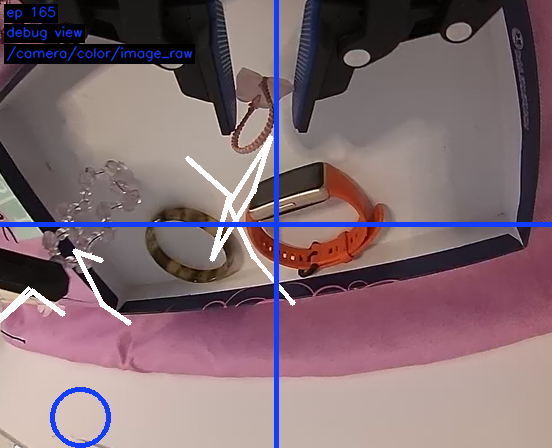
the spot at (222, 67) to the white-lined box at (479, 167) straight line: 0.141 m
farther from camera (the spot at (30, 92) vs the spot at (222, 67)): the spot at (30, 92)
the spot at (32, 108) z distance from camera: 0.171 m
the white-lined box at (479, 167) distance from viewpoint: 0.155 m
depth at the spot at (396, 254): 0.186 m
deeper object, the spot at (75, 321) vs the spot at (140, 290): the spot at (75, 321)
